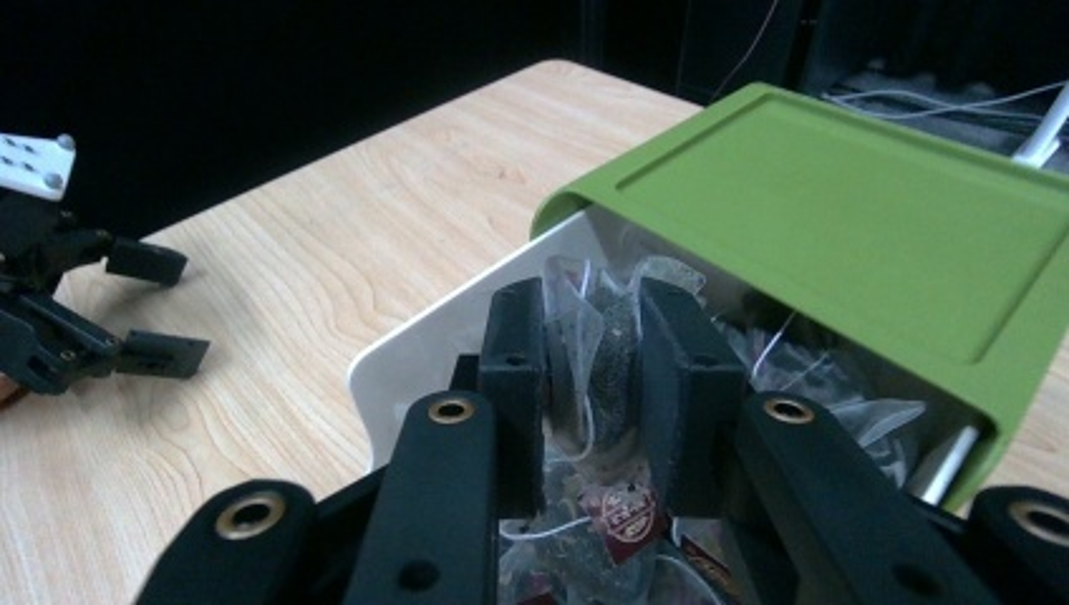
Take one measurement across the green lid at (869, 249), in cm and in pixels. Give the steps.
Real size ≈ 14.1 cm
Edge pixels: (677, 127), (1047, 362)
Size in pixels = √((1047 - 677)² + (362 - 127)²) = 438 px
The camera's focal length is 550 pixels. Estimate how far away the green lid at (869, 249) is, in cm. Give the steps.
Distance from the camera = focal length × real size / size in pixels = 550 × 14.1 / 438 = 17.7 cm
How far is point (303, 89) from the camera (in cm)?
89.1
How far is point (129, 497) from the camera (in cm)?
25.9
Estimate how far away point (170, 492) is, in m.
0.259
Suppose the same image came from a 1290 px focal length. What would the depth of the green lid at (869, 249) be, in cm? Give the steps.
Distance from the camera = focal length × real size / size in pixels = 1290 × 14.1 / 438 = 41.5 cm
